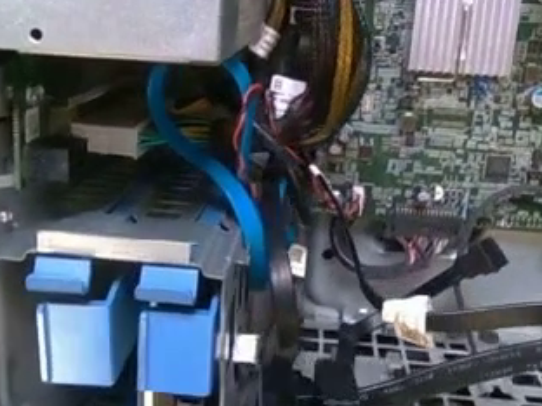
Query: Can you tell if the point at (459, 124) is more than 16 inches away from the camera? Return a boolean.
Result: false
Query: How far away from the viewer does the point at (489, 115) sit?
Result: 12.1 inches
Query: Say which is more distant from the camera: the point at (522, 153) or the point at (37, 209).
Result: the point at (522, 153)
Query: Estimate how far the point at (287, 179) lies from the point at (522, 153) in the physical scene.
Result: 4.9 inches
